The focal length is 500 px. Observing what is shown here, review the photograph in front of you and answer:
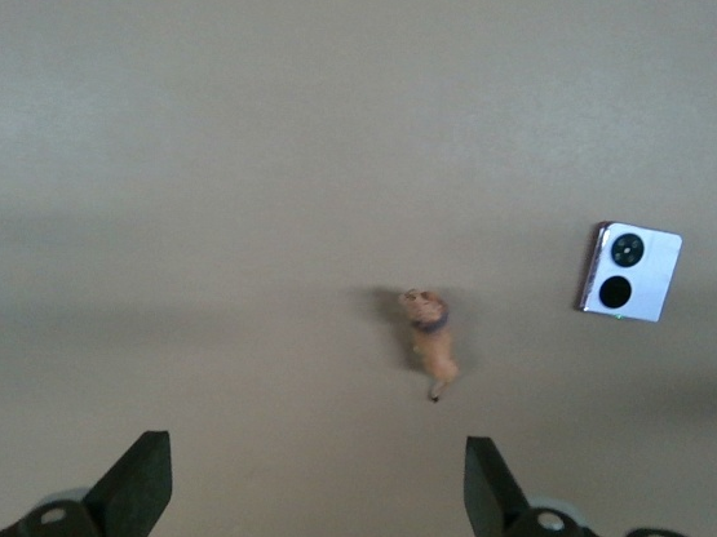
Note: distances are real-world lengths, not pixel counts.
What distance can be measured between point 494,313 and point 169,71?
355 millimetres

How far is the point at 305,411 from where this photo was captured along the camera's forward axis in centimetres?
47.8

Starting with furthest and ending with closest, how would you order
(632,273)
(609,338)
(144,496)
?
(609,338) > (632,273) > (144,496)

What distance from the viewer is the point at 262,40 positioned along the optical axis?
16.25 inches

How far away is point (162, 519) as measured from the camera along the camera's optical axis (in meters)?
0.488

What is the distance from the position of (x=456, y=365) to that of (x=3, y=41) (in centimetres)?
47.7

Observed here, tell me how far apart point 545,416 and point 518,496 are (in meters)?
0.419

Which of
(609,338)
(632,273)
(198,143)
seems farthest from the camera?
(609,338)

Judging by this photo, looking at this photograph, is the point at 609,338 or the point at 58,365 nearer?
the point at 58,365

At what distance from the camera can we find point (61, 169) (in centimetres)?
42.1

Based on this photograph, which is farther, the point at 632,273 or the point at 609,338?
the point at 609,338

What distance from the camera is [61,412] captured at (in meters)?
0.460

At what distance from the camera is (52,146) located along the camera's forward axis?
41.6 cm

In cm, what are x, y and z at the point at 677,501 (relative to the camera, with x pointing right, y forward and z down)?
(33.8, 52.7, 24.7)

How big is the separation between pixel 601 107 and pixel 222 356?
0.407 m

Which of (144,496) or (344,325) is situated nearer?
(144,496)

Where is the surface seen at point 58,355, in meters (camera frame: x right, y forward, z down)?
(-0.275, 0.450, 0.080)

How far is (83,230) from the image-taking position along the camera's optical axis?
43.1 cm

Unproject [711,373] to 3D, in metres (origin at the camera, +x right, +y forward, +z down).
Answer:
(0.353, 0.501, 0.106)

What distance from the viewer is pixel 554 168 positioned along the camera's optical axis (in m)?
0.450

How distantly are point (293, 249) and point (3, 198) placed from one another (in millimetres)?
252

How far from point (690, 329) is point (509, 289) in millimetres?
189

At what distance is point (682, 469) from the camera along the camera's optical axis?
1.706 feet
